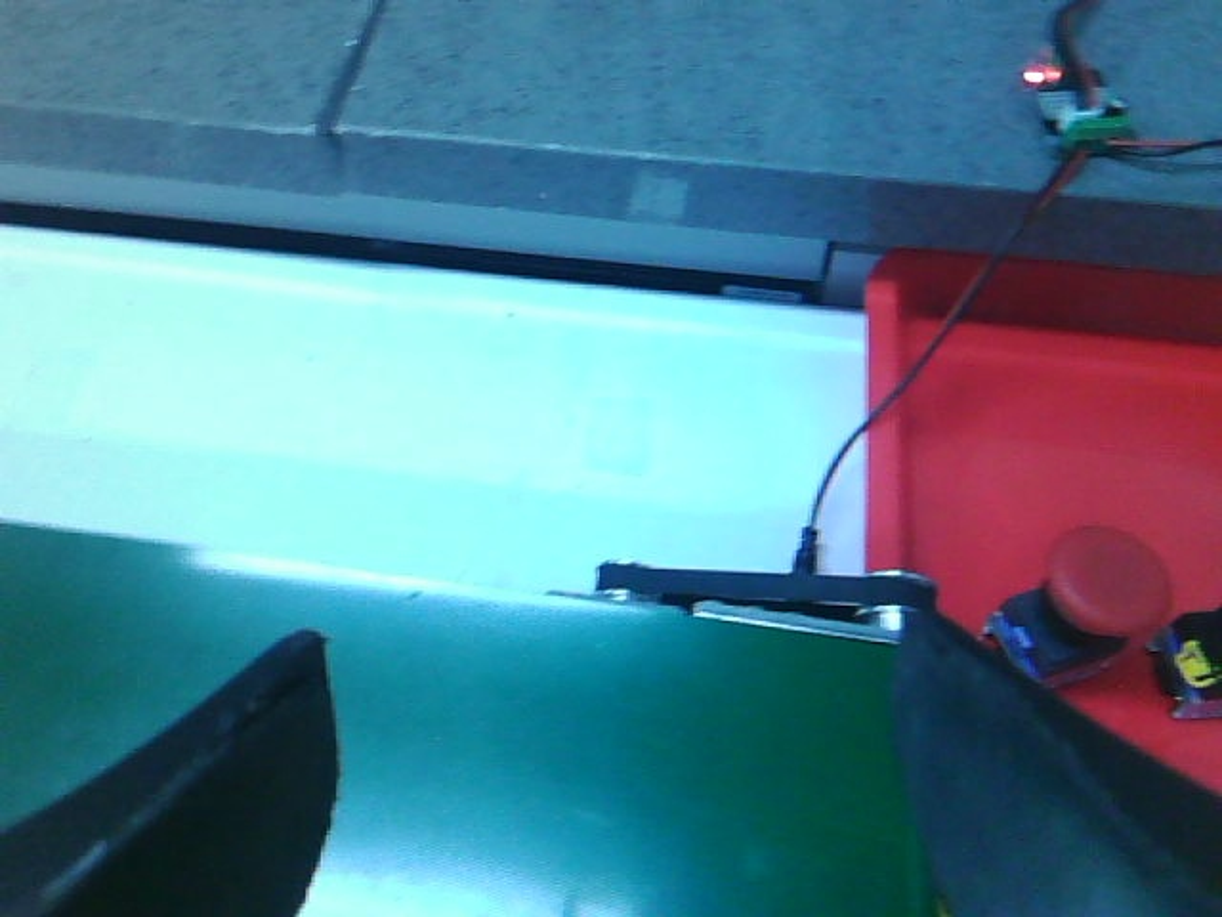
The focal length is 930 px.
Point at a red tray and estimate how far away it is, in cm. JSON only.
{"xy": [1066, 409], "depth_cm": 41.8}
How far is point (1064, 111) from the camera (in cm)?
37.0
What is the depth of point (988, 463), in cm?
40.7
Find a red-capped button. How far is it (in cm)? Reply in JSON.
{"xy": [1110, 583], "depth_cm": 30.0}
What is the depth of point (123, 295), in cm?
48.7
